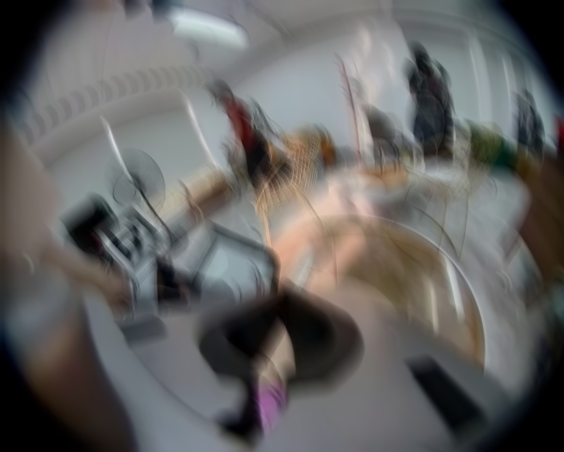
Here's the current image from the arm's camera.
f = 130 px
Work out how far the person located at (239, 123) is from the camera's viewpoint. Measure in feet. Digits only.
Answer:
4.2
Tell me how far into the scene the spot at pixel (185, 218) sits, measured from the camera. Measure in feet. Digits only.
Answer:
7.5
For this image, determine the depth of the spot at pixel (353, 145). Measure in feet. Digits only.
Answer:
7.5
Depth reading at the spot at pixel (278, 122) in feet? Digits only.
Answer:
8.7
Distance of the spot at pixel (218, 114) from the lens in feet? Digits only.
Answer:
8.8
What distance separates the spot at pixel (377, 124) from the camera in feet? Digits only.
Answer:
3.9
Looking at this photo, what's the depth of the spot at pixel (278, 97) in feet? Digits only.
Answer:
7.5
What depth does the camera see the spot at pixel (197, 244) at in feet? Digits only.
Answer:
5.1
